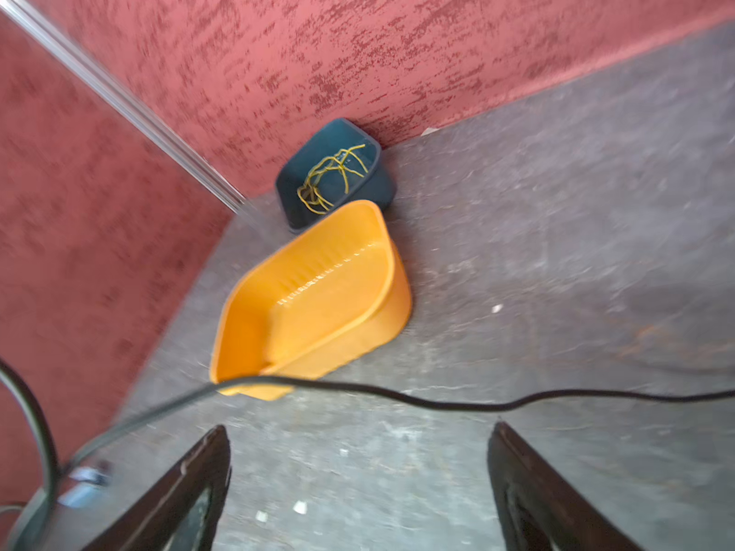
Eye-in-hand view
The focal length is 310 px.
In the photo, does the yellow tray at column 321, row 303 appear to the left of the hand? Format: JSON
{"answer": true}
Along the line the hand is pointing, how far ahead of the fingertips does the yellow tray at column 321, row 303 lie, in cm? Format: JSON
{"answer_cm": 28.1}
